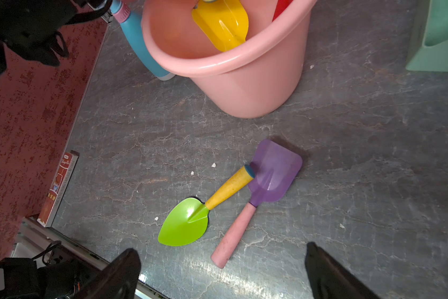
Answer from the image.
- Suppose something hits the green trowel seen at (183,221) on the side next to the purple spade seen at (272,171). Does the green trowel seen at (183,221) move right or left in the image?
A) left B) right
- A)
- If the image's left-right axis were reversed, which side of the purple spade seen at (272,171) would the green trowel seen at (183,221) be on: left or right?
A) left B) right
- B)
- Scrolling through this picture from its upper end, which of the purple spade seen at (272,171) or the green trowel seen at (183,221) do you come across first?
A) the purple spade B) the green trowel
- A)
